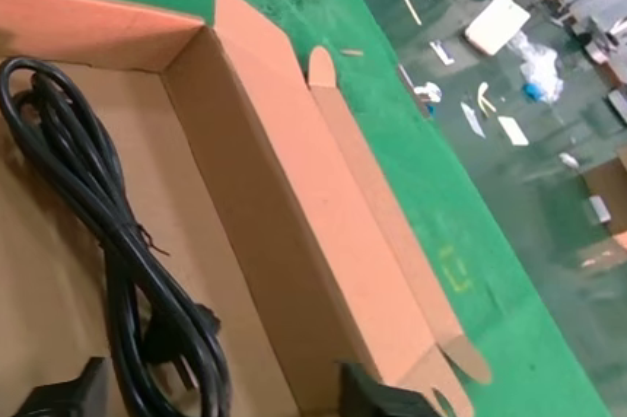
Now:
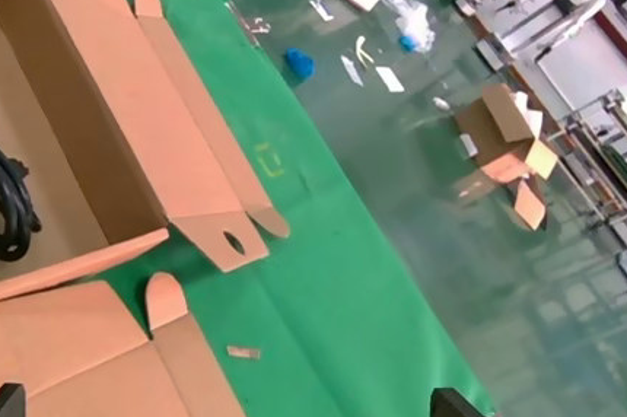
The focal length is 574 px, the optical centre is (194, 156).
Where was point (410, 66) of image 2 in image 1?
[534, 116]
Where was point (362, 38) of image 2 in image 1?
[485, 85]
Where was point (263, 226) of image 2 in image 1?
[460, 367]
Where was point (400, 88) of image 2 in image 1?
[524, 141]
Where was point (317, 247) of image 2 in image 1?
[515, 389]
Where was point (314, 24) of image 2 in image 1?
[430, 65]
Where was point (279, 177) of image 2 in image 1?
[466, 291]
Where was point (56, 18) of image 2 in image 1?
[247, 106]
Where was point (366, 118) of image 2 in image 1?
[486, 173]
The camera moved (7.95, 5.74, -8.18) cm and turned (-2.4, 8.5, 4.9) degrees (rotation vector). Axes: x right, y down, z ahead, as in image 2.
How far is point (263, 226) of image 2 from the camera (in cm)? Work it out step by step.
In image 1: (460, 367)
Lens distortion: small
Corrected for the turn = (460, 367) rotated by (2.4, -8.5, -4.9) degrees = (374, 311)
Shift in x = 374 − 263 = 111 px
Pixels from centre = 374 − 194 = 180 px
Depth = (focal length × move right − pixels from centre × move ahead) / shift = (574 × 7.95 − 180 × (-8.18)) / 111 = (4563.3 − (-1472.4)) / 111 = 6035.7 / 111 = 54.4 cm
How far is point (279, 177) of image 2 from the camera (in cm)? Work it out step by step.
In image 1: (466, 291)
Lens distortion: small
Corrected for the turn = (466, 291) rotated by (2.4, -8.5, -4.9) degrees = (375, 240)
Shift in x = 375 − 279 = 96 px
Pixels from centre = 375 − 194 = 181 px
Depth = (focal length × move right − pixels from centre × move ahead) / shift = (574 × 7.95 − 181 × (-8.18)) / 96 = (4563.3 − (-1480.58)) / 96 = 6043.88 / 96 = 63.0 cm
